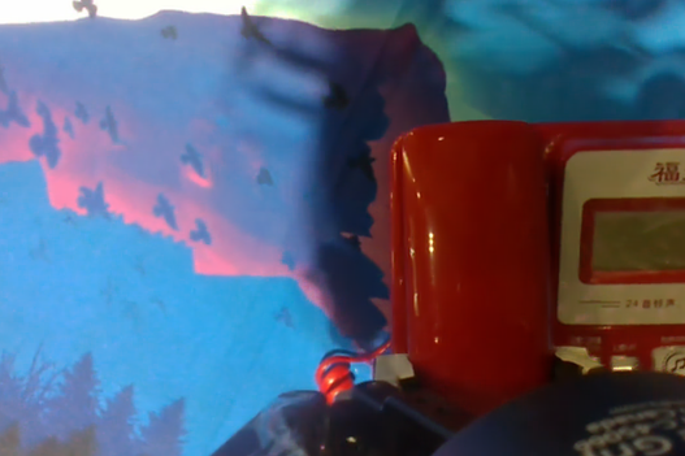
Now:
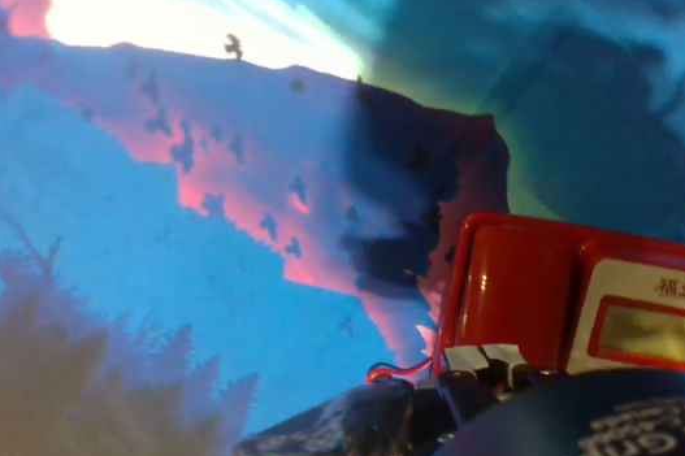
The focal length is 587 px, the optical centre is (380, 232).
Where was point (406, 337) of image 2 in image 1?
[359, 314]
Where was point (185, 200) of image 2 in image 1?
[57, 200]
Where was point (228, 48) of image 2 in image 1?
[77, 6]
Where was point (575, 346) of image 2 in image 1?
[562, 276]
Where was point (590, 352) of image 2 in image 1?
[583, 279]
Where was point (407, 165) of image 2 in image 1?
[321, 105]
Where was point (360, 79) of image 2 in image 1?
[245, 11]
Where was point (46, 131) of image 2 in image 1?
out of view
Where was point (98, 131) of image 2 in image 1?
out of view
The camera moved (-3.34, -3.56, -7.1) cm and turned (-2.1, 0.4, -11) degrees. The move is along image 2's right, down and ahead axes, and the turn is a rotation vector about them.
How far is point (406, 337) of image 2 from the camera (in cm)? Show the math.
Match in image 1: (359, 314)
Lens distortion: small
With the camera's turn undone = (359, 314) rotated by (2.1, -0.4, 11) degrees = (342, 286)
Shift in x = 342 - 406 = -64 px
Pixels from centre = 342 - 380 = -38 px
Depth = (focal length × move right - pixels from centre × move ahead) / shift = (587 × (-3.34) - (-38) × (-7.1)) / (-64) = (-1960.58 - 269.8) / (-64) = -2230.38 / (-64) = 34.8 cm
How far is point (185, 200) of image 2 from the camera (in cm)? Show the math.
Match in image 1: (57, 200)
Lens distortion: small
With the camera's turn undone = (57, 200) rotated by (2.1, -0.4, 11) degrees = (64, 116)
Shift in x = 64 - 185 = -121 px
Pixels from centre = 64 - 380 = -316 px
Depth = (focal length × move right - pixels from centre × move ahead) / shift = (587 × (-3.34) - (-316) × (-7.1)) / (-121) = (-1960.58 - 2243.6) / (-121) = -4204.18 / (-121) = 34.7 cm
